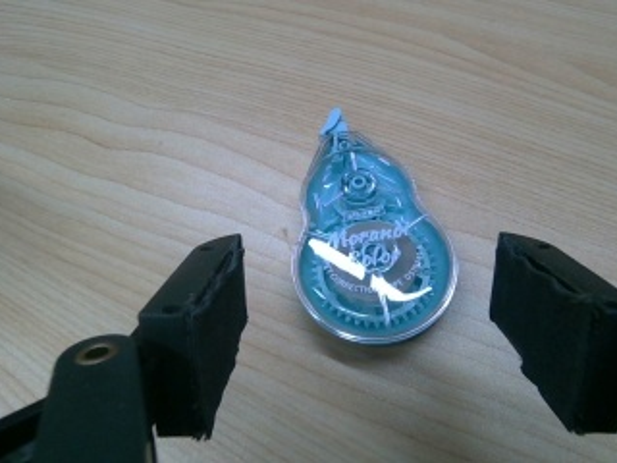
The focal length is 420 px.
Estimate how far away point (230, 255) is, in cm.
9.0
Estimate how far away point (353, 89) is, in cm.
19.3
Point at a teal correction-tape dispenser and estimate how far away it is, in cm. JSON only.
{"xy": [373, 261], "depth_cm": 12.9}
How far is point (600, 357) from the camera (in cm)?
6.7
